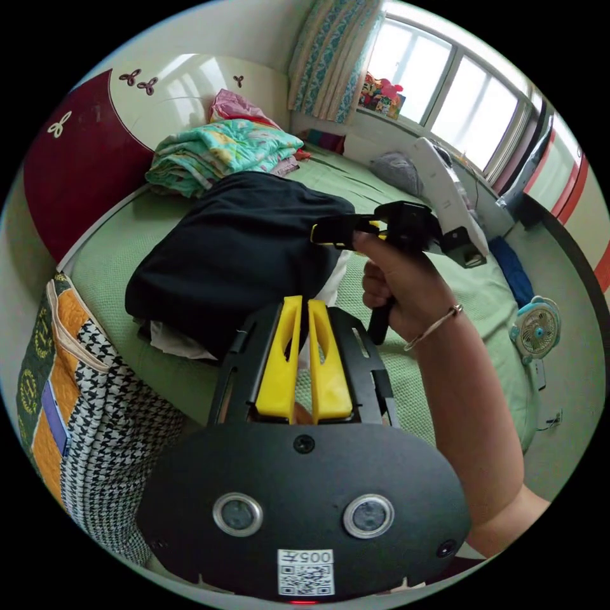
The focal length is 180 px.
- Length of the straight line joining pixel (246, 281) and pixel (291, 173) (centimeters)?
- The distance is about 66.8 centimeters.
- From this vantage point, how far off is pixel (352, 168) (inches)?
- Maybe 32.5 inches.
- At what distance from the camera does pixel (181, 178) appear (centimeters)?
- It's about 30.2 centimeters away.
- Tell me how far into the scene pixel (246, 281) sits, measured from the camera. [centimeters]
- Somewhere near 19.3 centimeters.
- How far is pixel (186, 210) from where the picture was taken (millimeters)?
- Pixel (186, 210) sits about 376 millimeters away.
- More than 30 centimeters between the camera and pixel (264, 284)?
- no
